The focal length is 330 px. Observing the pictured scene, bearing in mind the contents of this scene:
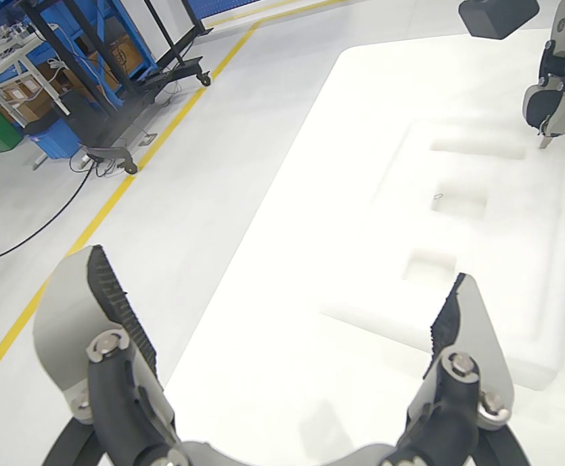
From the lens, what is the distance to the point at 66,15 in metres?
2.188

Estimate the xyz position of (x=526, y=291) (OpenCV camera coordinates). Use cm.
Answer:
(19.7, 4.7, 24.9)

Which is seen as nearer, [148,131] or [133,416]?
[133,416]

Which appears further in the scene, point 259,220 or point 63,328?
point 259,220

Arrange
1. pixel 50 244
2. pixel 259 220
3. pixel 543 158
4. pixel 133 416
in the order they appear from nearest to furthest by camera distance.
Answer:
pixel 133 416
pixel 543 158
pixel 259 220
pixel 50 244

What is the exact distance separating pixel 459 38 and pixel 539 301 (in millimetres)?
558

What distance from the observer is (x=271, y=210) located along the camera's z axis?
1.484 feet

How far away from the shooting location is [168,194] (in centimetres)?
172.4

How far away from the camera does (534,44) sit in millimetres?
531

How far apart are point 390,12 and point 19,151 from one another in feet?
11.637

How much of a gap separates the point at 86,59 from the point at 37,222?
4.260 feet

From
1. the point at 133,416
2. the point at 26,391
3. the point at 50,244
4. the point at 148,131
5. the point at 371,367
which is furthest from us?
the point at 148,131

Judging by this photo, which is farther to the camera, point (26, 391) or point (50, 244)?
point (50, 244)

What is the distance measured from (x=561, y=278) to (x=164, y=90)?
120.67 inches

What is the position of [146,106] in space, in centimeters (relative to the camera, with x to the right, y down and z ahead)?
(-99.9, -92.8, 243.8)

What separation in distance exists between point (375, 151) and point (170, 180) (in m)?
1.542

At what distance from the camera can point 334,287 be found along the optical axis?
345 millimetres

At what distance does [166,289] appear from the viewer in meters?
1.282

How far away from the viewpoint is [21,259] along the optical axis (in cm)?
185.1

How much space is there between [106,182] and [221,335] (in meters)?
2.059

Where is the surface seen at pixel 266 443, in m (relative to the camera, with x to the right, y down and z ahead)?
(-0.014, 0.182, 0.265)

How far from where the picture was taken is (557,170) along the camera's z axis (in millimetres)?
317

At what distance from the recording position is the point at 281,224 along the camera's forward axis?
0.428 metres
